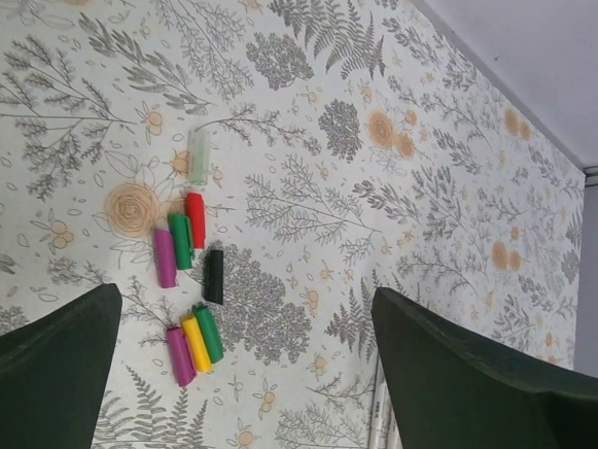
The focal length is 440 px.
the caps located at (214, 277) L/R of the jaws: Left
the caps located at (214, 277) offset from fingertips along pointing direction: 11.3 cm
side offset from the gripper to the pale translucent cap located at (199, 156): Left by 4.2 cm
